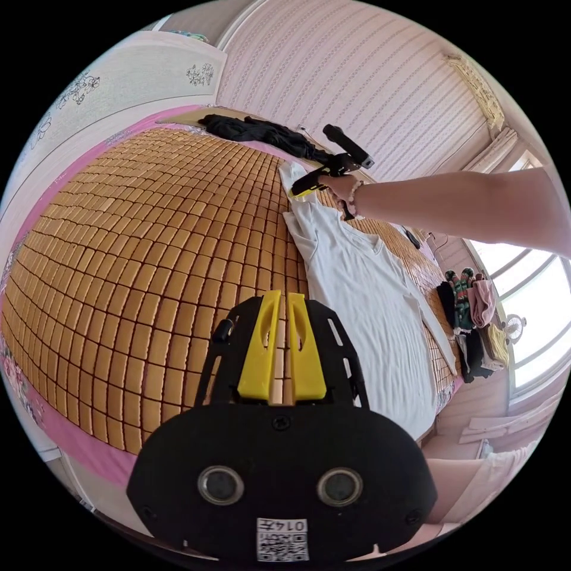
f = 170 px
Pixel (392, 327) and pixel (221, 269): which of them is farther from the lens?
Pixel (392, 327), I'd say.
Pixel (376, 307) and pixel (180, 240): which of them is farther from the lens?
Pixel (376, 307), I'd say.
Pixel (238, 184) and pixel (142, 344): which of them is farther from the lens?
Pixel (238, 184), I'd say.
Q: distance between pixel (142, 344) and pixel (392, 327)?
About 56.1 cm, straight-line.
